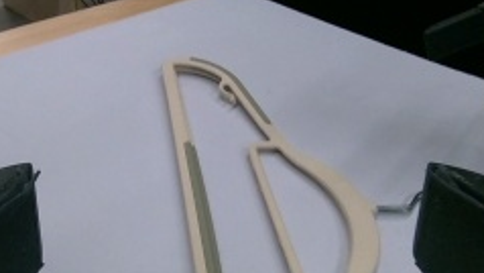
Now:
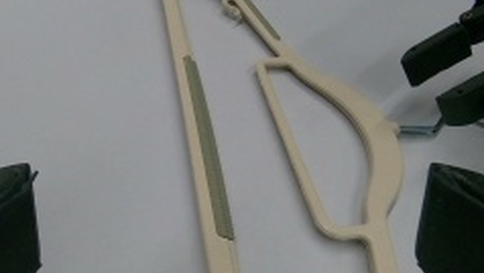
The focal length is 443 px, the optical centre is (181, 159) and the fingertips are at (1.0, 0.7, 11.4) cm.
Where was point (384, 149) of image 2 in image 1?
[363, 228]
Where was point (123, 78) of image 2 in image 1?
[130, 162]
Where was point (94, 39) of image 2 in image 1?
[104, 125]
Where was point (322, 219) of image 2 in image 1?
out of view
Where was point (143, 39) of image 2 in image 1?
[148, 124]
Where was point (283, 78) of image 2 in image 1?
[273, 160]
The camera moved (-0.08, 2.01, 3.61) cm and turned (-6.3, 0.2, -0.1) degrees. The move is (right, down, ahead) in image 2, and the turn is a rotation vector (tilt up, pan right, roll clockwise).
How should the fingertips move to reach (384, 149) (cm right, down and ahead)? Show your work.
Same point in image 1: (363, 228)
Lens distortion: small
With the camera's turn undone = (363, 228) rotated by (6.3, -0.2, 0.1) degrees = (359, 179)
Shift in y = 179 - 149 = 30 px
Pixels from centre = 179 - 159 = 20 px
Depth = (focal length * move down - pixels from centre * move ahead) / shift = (443 * 2.01 - 20 * 3.61) / 30 = (890.43 - 72.2) / 30 = 818.23 / 30 = 27.3 cm
Right of the camera = (x - centre x) * depth / focal length = (384 - 181) * 27.3 / 443 = 12.5 cm
Down from the camera = (y - centre y) * depth / focal length = (149 - 159) * 27.3 / 443 = -0.6 cm
Offset = (right, down, depth) - fingertips = (12.5, -0.6, 27.3) - (1.0, 0.7, 11.4) = (11.5, -1.3, 15.9) cm
If I closed now, would that point be between the fingertips? no
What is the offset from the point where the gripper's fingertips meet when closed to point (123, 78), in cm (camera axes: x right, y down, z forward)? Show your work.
Same point in image 1: (130, 162)
Lens distortion: small
With the camera's turn undone = (130, 162) rotated by (6.3, -0.2, 0.1) degrees = (128, 113)
Shift in y = 113 - 78 = 35 px
Pixels from centre = 113 - 159 = -46 px
Depth = (focal length * move down - pixels from centre * move ahead) / shift = (443 * 2.01 - (-46) * 3.61) / 35 = (890.43 - (-166.06)) / 35 = 1056.49 / 35 = 30.2 cm
Right of the camera = (x - centre x) * depth / focal length = (123 - 181) * 30.2 / 443 = -4.0 cm
Down from the camera = (y - centre y) * depth / focal length = (78 - 159) * 30.2 / 443 = -5.5 cm
Offset = (right, down, depth) - fingertips = (-4.0, -5.5, 30.2) - (1.0, 0.7, 11.4) = (-5.0, -6.2, 18.8) cm
If I closed now, would that point be between the fingertips? no
